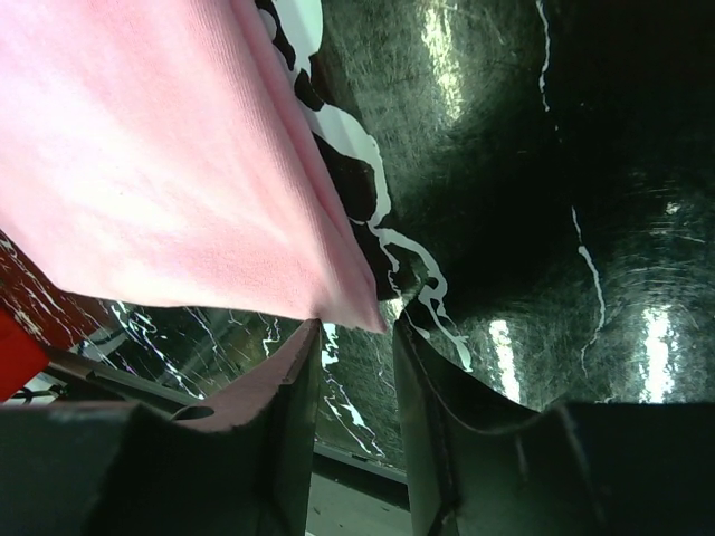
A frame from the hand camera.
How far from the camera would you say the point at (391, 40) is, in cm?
9 centimetres.

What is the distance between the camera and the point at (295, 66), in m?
0.11 metres.

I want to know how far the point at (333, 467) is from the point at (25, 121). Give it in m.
0.24 metres.

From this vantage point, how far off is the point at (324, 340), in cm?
18 centimetres.

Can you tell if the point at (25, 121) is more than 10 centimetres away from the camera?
Yep.

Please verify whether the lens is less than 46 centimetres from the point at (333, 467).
Yep.

